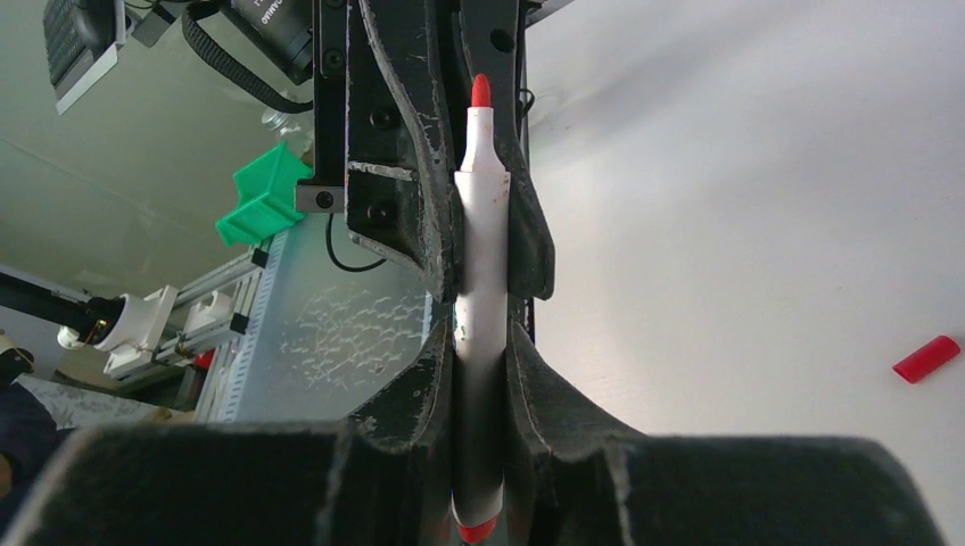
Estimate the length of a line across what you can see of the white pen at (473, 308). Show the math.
Real span ≈ 1.2 cm
Edges: (455, 308), (506, 309)
Span in the image = √((506 - 455)² + (309 - 308)²) = 51 px
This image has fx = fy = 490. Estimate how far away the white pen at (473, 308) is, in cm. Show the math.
Depth = focal length · real span / span in the image = 490 · 1.2 / 51 = 11.5 cm
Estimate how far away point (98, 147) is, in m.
1.394
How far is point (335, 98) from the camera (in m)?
0.172
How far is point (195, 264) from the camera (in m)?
1.831
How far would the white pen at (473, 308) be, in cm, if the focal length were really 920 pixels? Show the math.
Depth = focal length · real span / span in the image = 920 · 1.2 / 51 = 21.6 cm
